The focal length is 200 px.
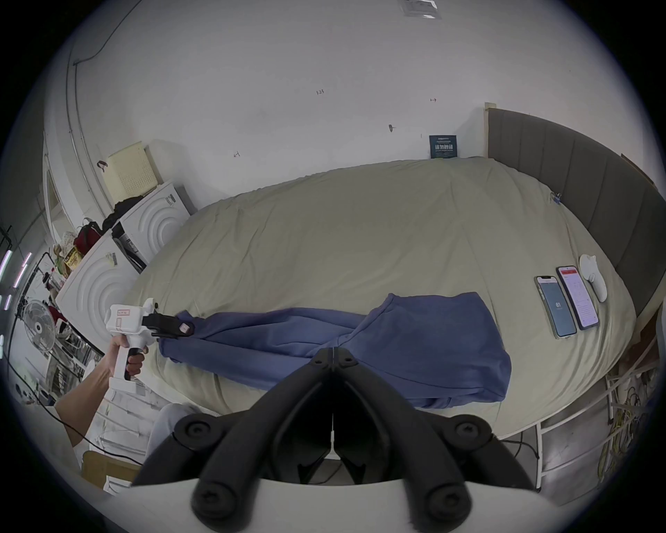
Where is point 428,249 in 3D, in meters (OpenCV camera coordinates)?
(0.210, -0.039, 0.400)

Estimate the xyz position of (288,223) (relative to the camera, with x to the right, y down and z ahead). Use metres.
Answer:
(-0.150, -0.146, 0.637)

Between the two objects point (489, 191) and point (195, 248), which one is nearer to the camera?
point (489, 191)

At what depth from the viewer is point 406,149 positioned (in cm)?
97.2

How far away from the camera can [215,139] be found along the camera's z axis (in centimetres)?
99.4

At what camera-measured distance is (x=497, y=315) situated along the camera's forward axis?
0.833 feet

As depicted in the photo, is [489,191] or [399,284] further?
[489,191]

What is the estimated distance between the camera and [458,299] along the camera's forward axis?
290mm

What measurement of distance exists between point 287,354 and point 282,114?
3.968ft

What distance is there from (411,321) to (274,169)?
122.6 cm

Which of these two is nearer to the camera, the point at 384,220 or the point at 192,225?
the point at 384,220

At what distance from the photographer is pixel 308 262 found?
463 mm

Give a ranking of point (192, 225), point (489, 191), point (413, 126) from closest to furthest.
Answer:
point (489, 191) < point (413, 126) < point (192, 225)

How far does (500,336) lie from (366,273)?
10.77 inches

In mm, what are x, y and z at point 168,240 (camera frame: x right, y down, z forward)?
(-1189, -187, 1089)

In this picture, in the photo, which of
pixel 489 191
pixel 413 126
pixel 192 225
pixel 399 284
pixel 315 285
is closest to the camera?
pixel 399 284

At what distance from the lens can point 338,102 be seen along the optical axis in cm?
83.1

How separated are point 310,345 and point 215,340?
195mm

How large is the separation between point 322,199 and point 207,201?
120.2 centimetres

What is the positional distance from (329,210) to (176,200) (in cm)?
134.6

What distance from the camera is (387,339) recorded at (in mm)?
272

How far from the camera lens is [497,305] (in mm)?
266

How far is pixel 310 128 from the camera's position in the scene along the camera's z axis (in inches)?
37.44
